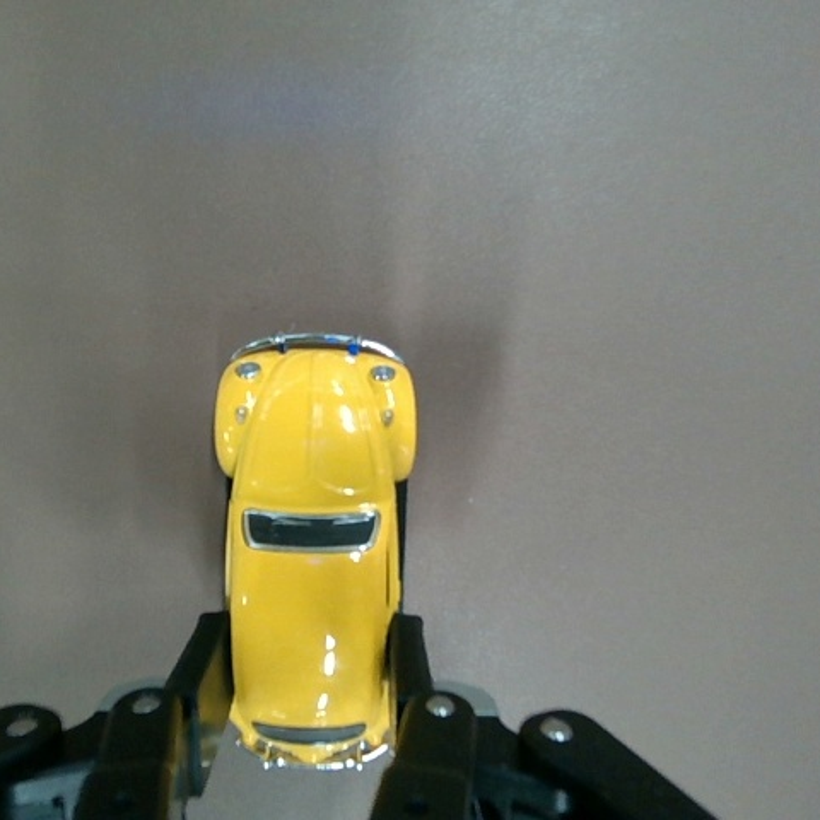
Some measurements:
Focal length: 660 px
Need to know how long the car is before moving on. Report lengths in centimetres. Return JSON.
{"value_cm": 9.8}

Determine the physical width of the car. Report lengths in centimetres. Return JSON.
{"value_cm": 3.9}

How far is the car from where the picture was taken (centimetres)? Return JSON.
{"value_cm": 14.3}

